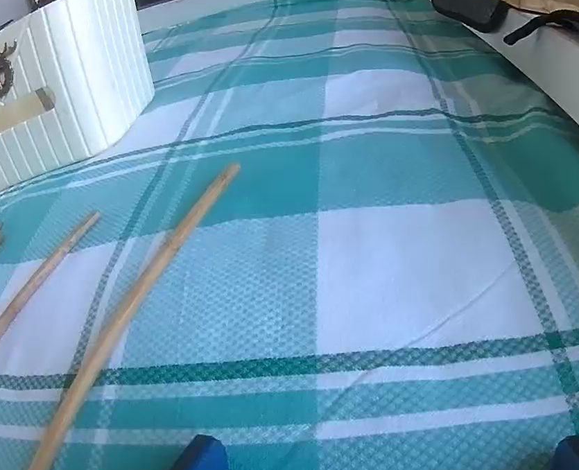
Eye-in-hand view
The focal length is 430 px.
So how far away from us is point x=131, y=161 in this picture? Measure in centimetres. 27.3 centimetres
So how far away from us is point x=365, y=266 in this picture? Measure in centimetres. 15.9 centimetres
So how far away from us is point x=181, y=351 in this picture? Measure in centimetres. 14.4 centimetres
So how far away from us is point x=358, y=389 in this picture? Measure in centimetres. 12.0 centimetres
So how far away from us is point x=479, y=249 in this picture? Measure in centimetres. 15.5 centimetres
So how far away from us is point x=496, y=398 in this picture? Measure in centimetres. 10.7 centimetres
